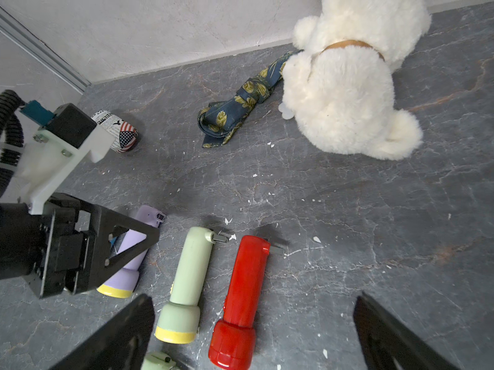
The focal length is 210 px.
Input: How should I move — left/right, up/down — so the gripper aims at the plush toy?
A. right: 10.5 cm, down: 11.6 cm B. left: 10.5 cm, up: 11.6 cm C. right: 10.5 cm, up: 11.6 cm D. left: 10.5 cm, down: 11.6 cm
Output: C
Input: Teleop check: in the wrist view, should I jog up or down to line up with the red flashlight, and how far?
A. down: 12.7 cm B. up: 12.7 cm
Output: A
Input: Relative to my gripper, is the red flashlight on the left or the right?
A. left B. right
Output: A
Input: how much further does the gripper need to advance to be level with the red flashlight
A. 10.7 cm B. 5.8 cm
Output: B
